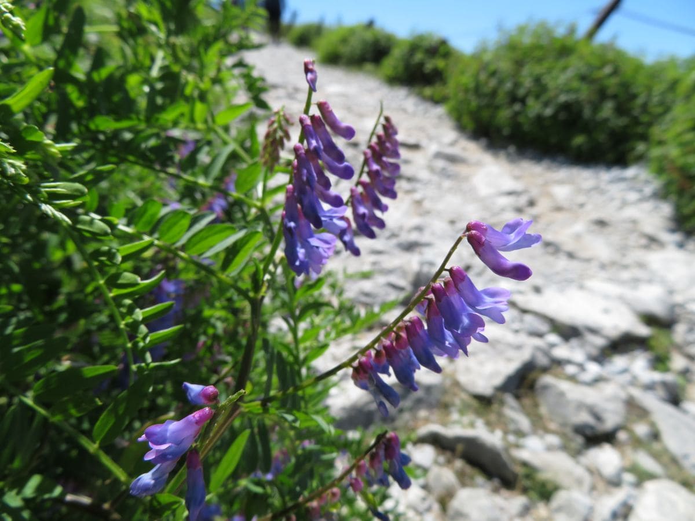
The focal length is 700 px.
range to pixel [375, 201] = 19.8 cm
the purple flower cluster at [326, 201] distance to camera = 17.1 cm
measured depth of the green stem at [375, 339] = 16.6 cm
